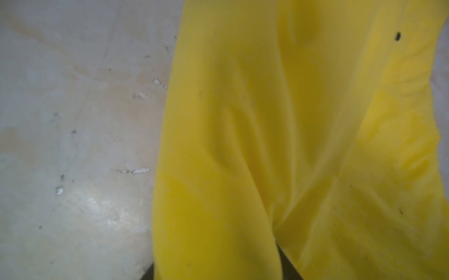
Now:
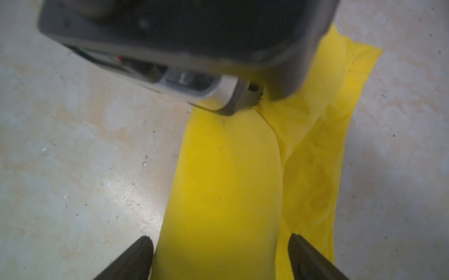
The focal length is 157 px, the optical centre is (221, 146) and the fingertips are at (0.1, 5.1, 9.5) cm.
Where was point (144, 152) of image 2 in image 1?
[58, 170]
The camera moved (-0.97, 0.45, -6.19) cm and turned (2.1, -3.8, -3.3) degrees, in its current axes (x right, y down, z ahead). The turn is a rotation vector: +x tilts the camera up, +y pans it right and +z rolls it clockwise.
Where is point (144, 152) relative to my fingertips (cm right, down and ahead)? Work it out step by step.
Same point in image 1: (58, 170)
Lens distortion: small
Without the rotation = (58, 170) rotated by (-2.1, 3.8, 3.3) degrees = (76, 166)
Shift in x = 76 - 144 = -68 px
Pixels from centre = 76 - 221 = -145 px
Depth = (focal length * move right - pixels from centre * move ahead) / shift = (157 * (-0.97) - (-145) * (-6.19)) / (-68) = (-152.29 - 897.55) / (-68) = -1049.84 / (-68) = 15.4 cm
Right of the camera = (x - centre x) * depth / focal length = (144 - 221) * 15.4 / 157 = -7.6 cm
Down from the camera = (y - centre y) * depth / focal length = (152 - 146) * 15.4 / 157 = 0.6 cm
Offset = (right, down, depth) - fingertips = (-7.6, 0.6, 15.4) - (0.1, 5.1, 9.5) = (-7.7, -4.5, 5.9) cm
If I closed now, would that point be between the fingertips? no
